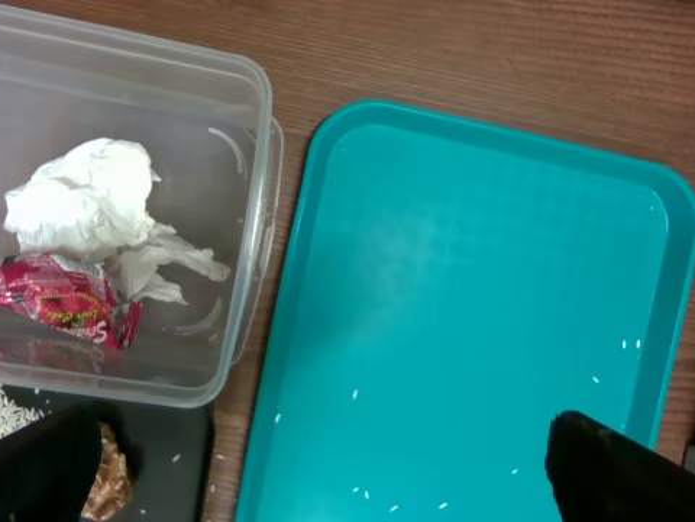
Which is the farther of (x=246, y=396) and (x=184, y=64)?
(x=246, y=396)

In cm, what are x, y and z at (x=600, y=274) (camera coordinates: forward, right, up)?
(37.5, 19.7, -1.1)

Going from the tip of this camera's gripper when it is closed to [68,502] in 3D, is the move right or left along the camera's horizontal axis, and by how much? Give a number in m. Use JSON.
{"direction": "left", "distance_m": 0.045}

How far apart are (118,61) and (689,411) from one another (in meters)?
0.497

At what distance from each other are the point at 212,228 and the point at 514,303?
0.770 feet

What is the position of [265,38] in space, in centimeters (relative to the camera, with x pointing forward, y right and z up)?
(34.0, -6.0, 16.2)

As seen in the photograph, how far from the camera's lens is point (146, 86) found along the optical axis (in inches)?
12.46

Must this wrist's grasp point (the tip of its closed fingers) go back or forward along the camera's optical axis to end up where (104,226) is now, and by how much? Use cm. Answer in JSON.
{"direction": "forward", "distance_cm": 19.6}

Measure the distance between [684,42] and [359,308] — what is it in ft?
1.080

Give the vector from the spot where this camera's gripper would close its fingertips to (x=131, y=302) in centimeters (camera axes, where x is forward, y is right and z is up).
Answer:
(20.5, -13.6, 0.7)

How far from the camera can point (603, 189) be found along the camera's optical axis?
0.373 meters

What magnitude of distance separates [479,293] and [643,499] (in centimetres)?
29.9

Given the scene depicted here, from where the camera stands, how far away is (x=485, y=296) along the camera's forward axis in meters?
0.364

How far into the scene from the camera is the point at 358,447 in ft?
1.163

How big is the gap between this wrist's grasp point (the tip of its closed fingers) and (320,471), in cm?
28.6

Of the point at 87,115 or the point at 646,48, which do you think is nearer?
the point at 87,115

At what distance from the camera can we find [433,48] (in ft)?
1.166

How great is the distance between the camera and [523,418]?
37.0 cm

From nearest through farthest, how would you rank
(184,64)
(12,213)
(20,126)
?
(184,64)
(12,213)
(20,126)

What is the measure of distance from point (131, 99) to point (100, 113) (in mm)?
24

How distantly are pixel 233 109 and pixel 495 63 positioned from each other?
0.200 m

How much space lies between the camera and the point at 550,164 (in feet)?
1.204

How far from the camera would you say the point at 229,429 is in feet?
1.134

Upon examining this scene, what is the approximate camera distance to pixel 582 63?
14.56 inches

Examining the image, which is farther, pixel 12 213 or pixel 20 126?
pixel 20 126

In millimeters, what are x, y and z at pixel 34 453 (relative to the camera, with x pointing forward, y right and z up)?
(72, -50, -31)

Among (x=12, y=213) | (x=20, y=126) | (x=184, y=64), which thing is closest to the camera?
(x=184, y=64)
